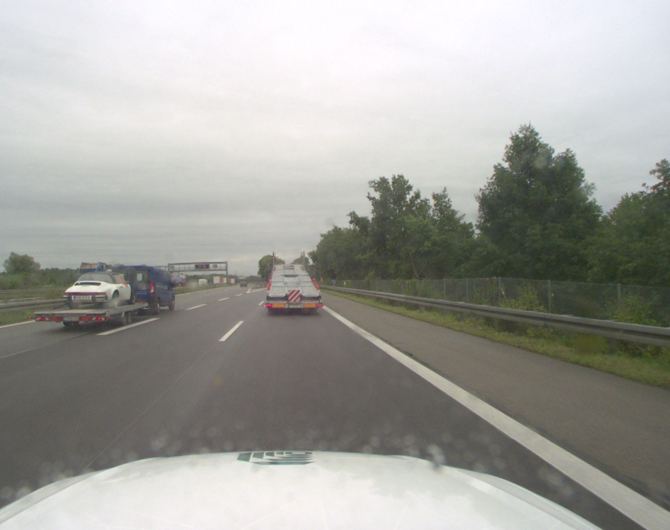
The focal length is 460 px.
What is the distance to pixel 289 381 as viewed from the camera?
22.2 feet

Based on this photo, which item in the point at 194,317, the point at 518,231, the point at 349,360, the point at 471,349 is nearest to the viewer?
the point at 349,360

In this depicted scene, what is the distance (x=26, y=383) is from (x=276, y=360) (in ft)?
13.7

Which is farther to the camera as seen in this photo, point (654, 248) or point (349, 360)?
point (654, 248)

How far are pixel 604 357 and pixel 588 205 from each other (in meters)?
26.5

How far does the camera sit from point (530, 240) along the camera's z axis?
30315mm

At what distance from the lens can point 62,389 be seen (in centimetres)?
587

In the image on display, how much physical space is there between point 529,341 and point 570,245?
21404 millimetres

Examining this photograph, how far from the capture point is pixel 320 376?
710 centimetres

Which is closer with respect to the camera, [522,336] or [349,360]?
[349,360]

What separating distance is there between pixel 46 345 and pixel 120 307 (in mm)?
4787

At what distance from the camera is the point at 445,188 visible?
43072mm

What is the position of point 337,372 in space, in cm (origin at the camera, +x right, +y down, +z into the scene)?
(-2, 172, 746)

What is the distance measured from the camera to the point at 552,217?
103 feet

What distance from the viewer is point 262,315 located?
755 inches

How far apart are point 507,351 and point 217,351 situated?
5987 mm

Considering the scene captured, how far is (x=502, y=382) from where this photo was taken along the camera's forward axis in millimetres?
6997

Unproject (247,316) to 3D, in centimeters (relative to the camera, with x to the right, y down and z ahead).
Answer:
(-376, 213, 1888)

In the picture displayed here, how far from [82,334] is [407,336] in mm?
8907

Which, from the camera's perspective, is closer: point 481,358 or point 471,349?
point 481,358

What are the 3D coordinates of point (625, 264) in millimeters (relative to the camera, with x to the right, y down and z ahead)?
(9333, 8, 16612)

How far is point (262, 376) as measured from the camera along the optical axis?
7125 mm

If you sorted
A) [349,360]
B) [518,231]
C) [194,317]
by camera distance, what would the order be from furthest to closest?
[518,231] → [194,317] → [349,360]
